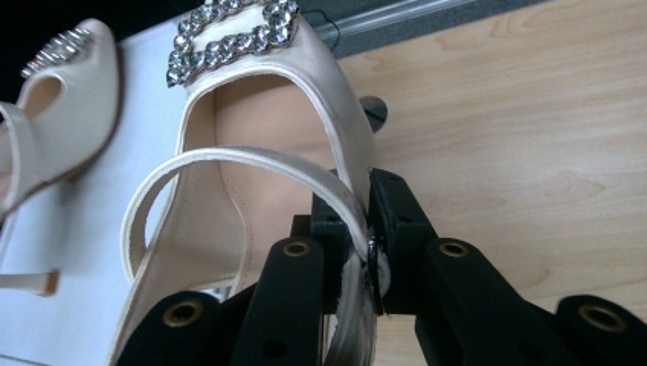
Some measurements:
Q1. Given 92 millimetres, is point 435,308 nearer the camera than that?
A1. yes

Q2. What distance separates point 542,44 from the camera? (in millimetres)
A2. 302 millimetres

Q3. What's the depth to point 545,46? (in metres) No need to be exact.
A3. 0.30 metres

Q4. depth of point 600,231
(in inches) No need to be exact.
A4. 10 inches

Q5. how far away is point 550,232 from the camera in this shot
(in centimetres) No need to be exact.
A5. 26 centimetres

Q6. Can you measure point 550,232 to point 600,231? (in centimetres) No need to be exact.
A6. 3 centimetres

